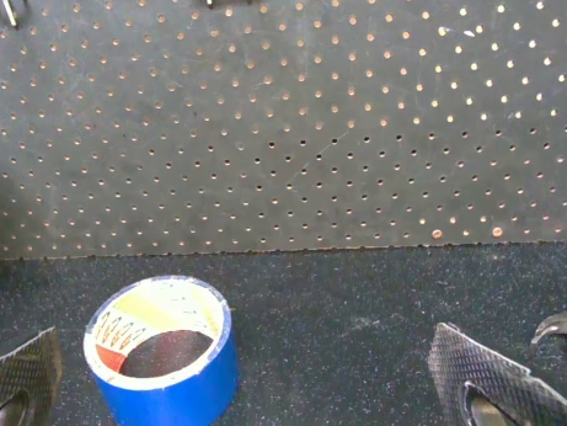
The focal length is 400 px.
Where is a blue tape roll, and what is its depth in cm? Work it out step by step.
Pixel: (183, 397)
Endpoints: (85, 350), (235, 350)
Apparent size = 235 - 85 = 150 px
Physical size: about 8.8 cm
Distance = focal length * physical size / apparent size = 400 * 8.8 / 150 = 23.5 cm
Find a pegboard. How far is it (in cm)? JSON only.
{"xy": [331, 116], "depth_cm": 31.8}
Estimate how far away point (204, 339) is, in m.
0.29
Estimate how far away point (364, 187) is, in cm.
34.0
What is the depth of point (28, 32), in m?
0.31
